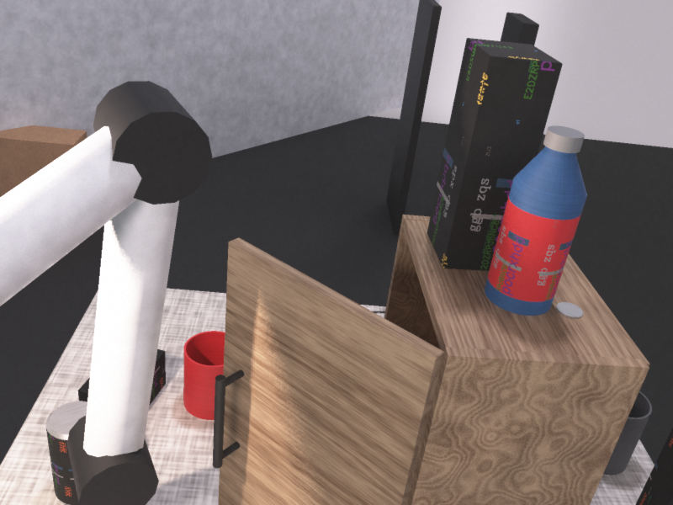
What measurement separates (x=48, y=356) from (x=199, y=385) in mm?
1629

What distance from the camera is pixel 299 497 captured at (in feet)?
2.321

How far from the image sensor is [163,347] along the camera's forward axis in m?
1.130

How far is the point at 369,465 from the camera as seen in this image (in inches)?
24.16

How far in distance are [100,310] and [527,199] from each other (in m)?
0.389

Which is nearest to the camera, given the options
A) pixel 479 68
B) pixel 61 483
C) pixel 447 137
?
pixel 479 68

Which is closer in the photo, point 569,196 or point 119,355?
point 569,196

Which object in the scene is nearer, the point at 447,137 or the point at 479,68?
the point at 479,68

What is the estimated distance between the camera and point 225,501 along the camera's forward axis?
81.6cm

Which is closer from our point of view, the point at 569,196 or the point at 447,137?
the point at 569,196

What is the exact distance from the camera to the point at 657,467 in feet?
2.311

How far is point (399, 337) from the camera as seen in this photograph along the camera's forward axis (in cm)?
54.0

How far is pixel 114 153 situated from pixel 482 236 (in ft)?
1.129

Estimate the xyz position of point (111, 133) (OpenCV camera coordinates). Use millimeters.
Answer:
(-174, -92, 505)

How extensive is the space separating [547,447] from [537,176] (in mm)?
239

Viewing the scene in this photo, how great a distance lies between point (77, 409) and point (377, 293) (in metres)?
2.223

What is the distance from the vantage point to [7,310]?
255.4cm

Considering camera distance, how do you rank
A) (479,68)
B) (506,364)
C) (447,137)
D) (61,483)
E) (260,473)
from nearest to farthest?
(506,364) → (479,68) → (447,137) → (260,473) → (61,483)

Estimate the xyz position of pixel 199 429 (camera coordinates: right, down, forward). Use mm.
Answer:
(-203, 263, 972)

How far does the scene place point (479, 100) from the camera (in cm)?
57.1

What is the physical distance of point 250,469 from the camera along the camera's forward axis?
29.72 inches

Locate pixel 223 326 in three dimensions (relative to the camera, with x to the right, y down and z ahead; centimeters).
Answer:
(-20.7, 13.6, 120.0)

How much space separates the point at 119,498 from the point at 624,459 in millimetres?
723
